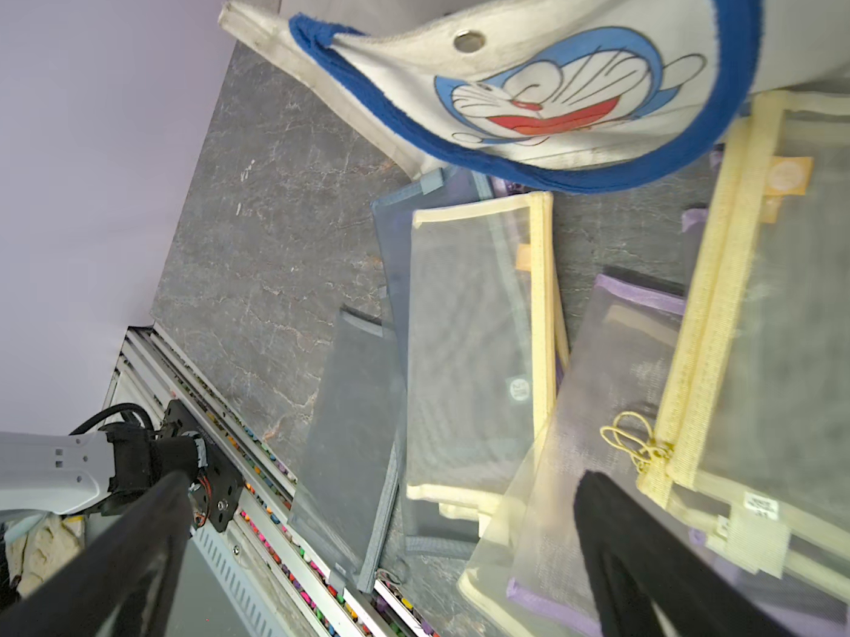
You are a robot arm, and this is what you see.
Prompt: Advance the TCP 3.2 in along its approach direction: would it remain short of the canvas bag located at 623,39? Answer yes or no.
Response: yes

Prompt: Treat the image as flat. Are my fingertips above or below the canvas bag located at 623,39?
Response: below

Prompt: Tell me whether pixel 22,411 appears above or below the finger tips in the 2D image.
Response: above

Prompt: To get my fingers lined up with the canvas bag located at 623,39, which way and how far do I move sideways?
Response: 0.099 m to the right

